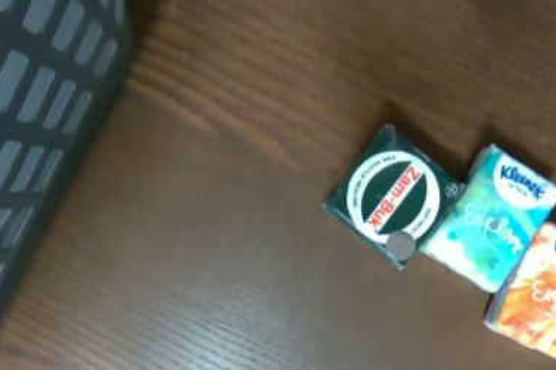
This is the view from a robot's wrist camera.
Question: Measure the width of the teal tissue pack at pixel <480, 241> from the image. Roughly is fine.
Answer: about 2 inches

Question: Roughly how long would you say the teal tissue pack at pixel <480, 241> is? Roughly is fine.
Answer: about 3 inches

